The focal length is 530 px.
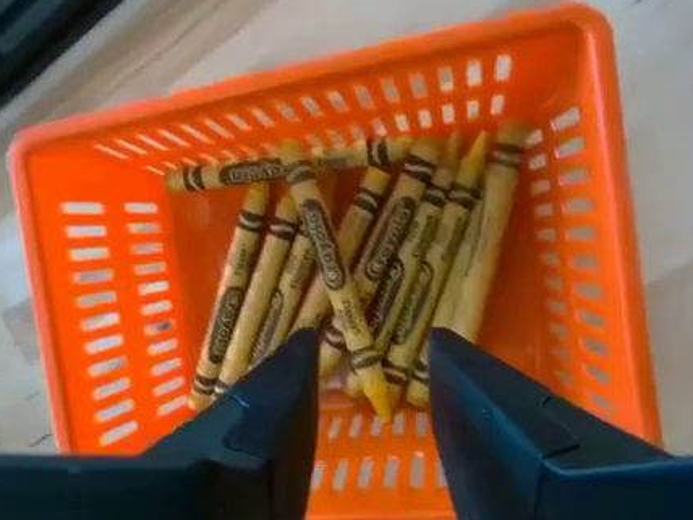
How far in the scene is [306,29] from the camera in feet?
0.583

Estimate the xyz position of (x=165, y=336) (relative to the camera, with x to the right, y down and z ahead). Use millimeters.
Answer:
(-63, 27, 180)

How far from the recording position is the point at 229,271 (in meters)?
0.178

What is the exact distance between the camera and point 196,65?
186 millimetres

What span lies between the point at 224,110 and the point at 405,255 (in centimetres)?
6.9

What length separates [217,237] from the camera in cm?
18.6

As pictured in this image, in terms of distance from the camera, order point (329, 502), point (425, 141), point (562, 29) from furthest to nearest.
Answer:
point (425, 141) → point (329, 502) → point (562, 29)

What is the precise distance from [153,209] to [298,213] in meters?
0.052

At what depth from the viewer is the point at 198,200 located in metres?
0.185

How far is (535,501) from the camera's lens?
0.063 m

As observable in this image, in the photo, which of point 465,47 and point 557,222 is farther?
point 557,222

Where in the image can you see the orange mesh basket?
(86,260)

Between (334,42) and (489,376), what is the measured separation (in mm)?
134

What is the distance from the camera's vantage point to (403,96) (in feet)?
0.439

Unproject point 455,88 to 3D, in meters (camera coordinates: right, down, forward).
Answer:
(0.027, -0.043, 0.132)

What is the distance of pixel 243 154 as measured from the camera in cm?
16.6

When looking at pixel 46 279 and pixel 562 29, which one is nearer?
pixel 562 29

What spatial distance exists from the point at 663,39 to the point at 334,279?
0.396ft
